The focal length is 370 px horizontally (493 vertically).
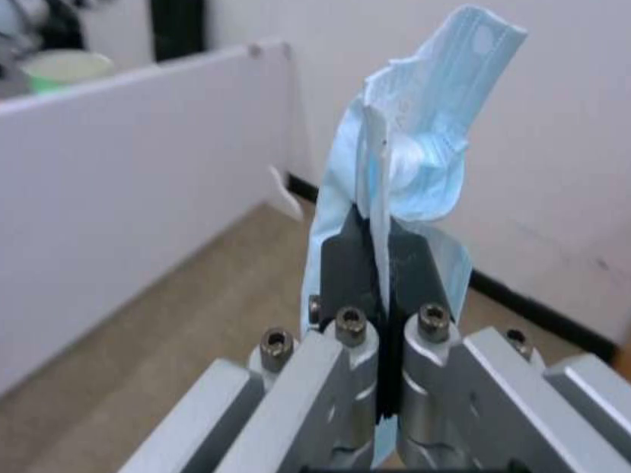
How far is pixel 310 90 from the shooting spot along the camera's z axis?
1208 mm

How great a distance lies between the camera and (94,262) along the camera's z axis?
2.709 ft

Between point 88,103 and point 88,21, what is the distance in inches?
51.17

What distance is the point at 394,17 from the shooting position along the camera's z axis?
3.247 ft

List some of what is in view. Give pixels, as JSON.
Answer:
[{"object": "crumpled light-blue face mask", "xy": [417, 128]}]

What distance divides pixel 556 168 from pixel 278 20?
2.886 ft

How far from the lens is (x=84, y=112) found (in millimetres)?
725

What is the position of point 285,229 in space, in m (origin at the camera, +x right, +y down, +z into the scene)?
(-0.094, -0.019, 1.216)

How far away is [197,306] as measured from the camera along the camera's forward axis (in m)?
0.968

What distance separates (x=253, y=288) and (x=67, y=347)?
426mm

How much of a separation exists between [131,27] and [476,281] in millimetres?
1568

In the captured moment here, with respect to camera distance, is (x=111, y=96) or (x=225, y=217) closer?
(x=111, y=96)

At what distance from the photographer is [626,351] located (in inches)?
33.97

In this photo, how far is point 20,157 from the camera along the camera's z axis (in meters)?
0.658

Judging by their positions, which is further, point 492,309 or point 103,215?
point 492,309

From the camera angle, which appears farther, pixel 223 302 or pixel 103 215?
pixel 223 302

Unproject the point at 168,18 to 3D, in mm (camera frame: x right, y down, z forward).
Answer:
(-546, -613, 1396)

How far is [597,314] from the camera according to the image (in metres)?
0.922
